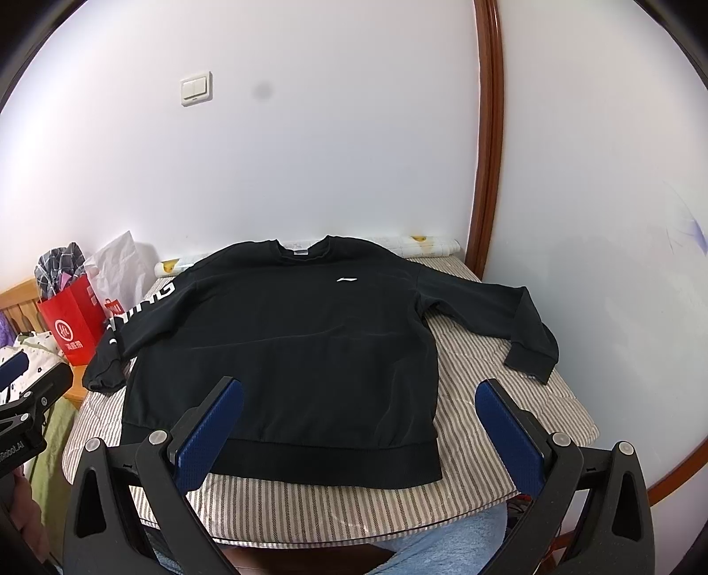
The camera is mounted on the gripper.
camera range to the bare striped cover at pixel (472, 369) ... 40.6 cm
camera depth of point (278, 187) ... 64.7 cm
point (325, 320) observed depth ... 50.1 cm
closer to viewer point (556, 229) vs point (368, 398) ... Point (368, 398)
